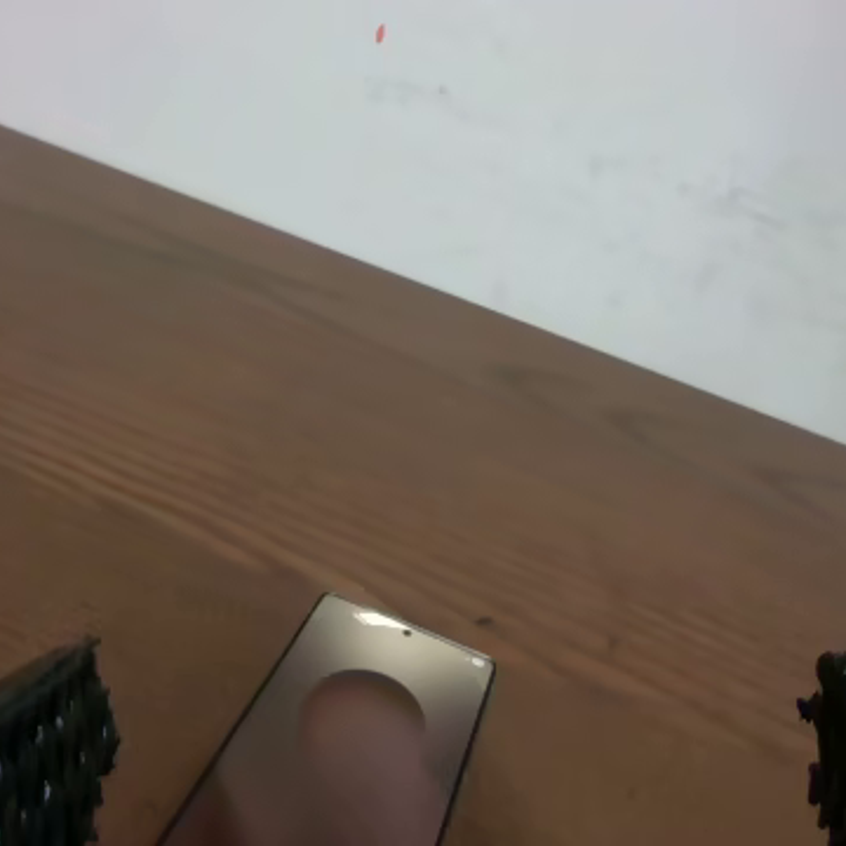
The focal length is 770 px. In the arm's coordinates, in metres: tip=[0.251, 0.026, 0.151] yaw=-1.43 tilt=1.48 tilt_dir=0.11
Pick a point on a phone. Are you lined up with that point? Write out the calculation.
Phone: at (341, 750)
Where the gripper would land if it went straight down: below the picture
Error right in the picture ≈ 0.003 m
Error up in the picture ≈ 0.103 m
Picture right, in the arm's axes = (cos(yaw), sin(yaw)) = (cos(-1.43), sin(-1.43)) = (0.140, -0.990)
Picture up, in the arm's axes = (-sin(yaw), cos(yaw)) = (0.990, 0.140)
Move = error right · picture right + error up · picture up = 0.003 · (0.140, -0.990) + 0.103 · (0.990, 0.140) = (0.102, 0.011) m
Target = tip + move = (0.251, 0.026) + (0.102, 0.011) = (0.353, 0.037) m
Distance to move = √(0.102² + 0.011²) = 0.103 m
Lined up (within 0.02 m)? 0.103 ≥ 0.02, so no
